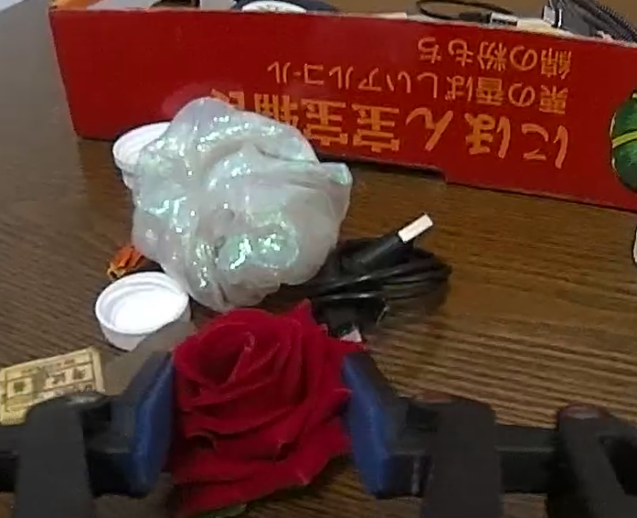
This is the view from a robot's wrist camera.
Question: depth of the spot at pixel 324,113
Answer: around 0.278 m

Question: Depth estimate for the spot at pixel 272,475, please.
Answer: around 0.131 m

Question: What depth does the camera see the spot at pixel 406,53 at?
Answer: around 0.250 m

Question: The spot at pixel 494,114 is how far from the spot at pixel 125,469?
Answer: around 0.207 m

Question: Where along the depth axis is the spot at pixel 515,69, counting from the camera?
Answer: around 0.240 m

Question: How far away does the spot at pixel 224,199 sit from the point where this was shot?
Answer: around 0.190 m

